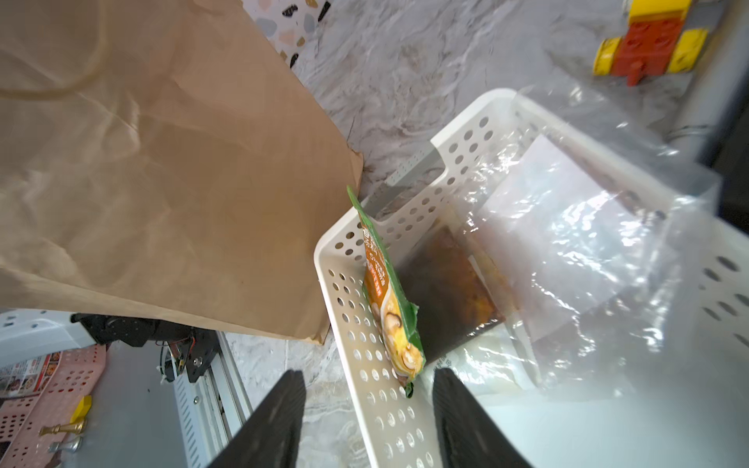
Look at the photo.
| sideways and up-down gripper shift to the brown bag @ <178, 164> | 11.9 cm left and 5.1 cm up |
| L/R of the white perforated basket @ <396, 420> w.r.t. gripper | right |
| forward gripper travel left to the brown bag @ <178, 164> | 9.8 cm |
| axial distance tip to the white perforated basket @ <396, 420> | 5.2 cm |
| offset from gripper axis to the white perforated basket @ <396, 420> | 1.9 cm right and 11.2 cm down |
